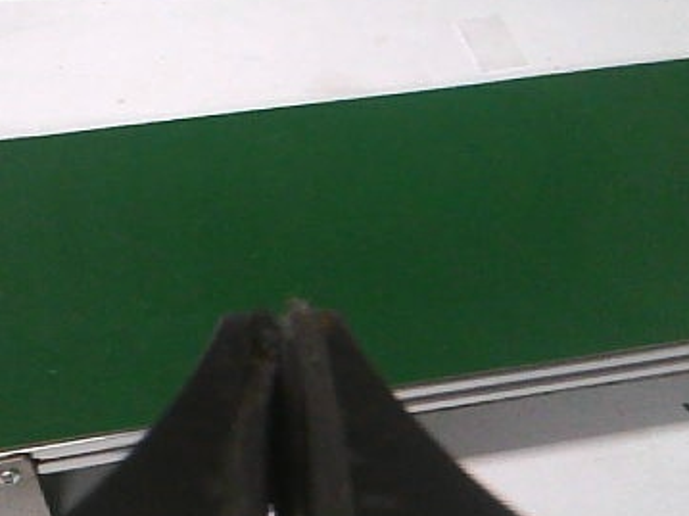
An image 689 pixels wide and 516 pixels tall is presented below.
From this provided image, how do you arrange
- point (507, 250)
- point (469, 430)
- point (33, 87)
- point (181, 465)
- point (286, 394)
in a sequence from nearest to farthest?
point (181, 465)
point (286, 394)
point (507, 250)
point (469, 430)
point (33, 87)

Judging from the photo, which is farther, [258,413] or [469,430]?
[469,430]

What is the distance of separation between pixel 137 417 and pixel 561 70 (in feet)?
1.142

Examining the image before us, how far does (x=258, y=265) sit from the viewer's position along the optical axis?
1.254 ft

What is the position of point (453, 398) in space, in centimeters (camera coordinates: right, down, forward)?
(4.1, 5.2, 36.7)

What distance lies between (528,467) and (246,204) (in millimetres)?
164

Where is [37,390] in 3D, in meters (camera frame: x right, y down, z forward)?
(-0.111, 0.048, 0.342)

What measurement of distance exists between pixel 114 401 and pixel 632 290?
0.206 metres

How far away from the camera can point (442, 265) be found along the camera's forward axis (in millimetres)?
389

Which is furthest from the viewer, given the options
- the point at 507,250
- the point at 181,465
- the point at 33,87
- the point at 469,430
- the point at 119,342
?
the point at 33,87

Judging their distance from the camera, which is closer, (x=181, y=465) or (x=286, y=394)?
(x=181, y=465)

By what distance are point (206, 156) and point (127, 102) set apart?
0.435 feet

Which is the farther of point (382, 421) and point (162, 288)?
point (162, 288)

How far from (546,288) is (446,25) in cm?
25.1

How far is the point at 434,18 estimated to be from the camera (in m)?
0.585

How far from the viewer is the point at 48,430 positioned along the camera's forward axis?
1.096 feet

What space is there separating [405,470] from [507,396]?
300 mm

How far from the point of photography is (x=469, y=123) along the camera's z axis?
0.438 metres

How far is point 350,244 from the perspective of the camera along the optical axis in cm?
39.2

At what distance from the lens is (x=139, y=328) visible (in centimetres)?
36.1

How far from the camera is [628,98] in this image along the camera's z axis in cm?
45.5

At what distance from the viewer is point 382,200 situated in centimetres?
40.7

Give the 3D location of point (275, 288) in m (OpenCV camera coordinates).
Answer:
(-0.028, 0.012, 0.377)
